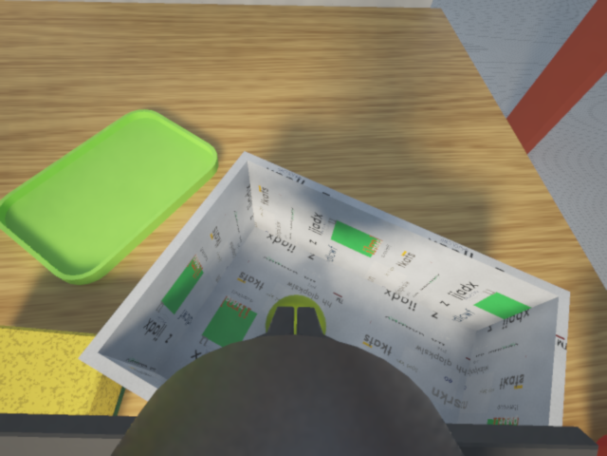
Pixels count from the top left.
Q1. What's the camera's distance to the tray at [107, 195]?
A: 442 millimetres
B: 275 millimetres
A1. B: 275 millimetres

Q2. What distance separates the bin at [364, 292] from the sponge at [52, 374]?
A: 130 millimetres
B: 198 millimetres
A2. B: 198 millimetres

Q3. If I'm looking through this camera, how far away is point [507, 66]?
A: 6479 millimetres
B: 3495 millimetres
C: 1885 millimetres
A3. C: 1885 millimetres

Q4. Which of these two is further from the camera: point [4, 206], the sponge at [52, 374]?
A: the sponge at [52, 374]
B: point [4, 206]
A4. B: point [4, 206]

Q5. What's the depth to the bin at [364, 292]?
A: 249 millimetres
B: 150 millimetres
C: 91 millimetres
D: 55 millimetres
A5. A: 249 millimetres

